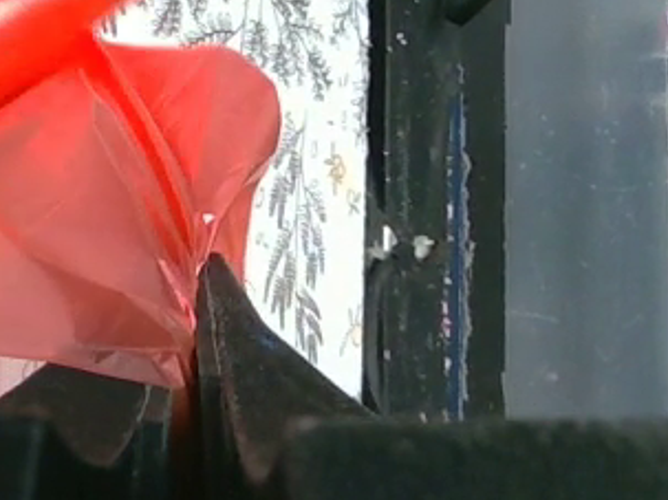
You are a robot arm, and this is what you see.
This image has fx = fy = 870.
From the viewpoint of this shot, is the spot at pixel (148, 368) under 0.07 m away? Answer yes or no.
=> No
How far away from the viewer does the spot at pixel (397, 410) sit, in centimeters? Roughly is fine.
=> 38 cm
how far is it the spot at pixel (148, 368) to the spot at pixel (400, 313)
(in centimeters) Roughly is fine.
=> 29 cm
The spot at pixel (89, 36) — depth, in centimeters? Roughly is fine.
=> 18 cm
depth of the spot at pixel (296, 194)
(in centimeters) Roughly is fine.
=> 30 cm
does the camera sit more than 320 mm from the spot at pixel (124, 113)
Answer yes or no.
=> No
